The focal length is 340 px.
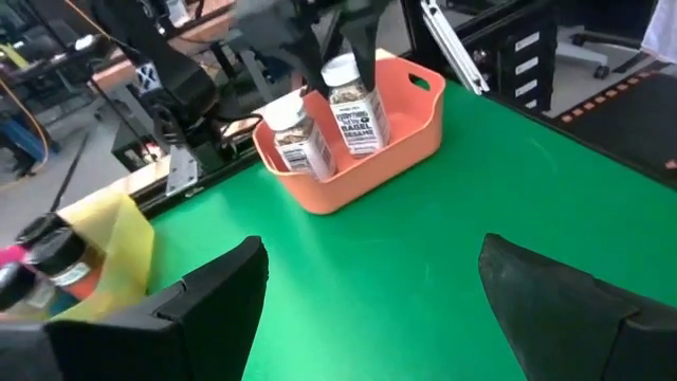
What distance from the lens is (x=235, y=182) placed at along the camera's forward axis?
1.617 feet

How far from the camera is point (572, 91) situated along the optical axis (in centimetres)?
160.7

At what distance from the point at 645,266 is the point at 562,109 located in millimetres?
1586

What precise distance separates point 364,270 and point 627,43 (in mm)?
2068

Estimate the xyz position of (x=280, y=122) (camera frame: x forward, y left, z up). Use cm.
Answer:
(34.8, 6.2, 7.3)

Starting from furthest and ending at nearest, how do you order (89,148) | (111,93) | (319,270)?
(89,148) → (111,93) → (319,270)

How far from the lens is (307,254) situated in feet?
1.147

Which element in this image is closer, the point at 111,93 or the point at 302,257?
the point at 302,257

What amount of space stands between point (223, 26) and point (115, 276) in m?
1.426

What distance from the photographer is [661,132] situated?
4.113 feet

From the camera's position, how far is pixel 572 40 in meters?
1.837

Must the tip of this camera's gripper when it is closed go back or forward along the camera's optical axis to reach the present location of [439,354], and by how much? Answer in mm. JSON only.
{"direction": "forward", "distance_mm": 132}

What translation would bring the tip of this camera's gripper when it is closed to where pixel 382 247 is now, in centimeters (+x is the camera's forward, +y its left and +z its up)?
(21.5, -2.8, -3.1)

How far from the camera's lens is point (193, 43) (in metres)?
1.524

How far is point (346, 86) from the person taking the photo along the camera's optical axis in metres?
0.339

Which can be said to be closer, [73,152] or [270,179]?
[270,179]

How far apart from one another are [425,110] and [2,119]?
14.400 ft

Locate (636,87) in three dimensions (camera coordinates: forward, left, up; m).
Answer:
(1.465, -1.274, 0.461)

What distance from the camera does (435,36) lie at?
0.471 metres

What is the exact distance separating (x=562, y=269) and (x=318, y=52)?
31.5 centimetres

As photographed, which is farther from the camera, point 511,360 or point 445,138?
point 445,138

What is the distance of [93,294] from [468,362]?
325mm

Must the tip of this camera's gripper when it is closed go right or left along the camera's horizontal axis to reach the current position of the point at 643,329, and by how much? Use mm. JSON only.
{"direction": "right", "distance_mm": 38}

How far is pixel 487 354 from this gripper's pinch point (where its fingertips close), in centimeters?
17.5

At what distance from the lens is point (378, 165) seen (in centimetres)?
35.8

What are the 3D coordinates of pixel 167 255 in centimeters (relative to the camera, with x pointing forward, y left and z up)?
(42.4, 21.7, -7.7)

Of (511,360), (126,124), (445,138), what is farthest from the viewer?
(126,124)
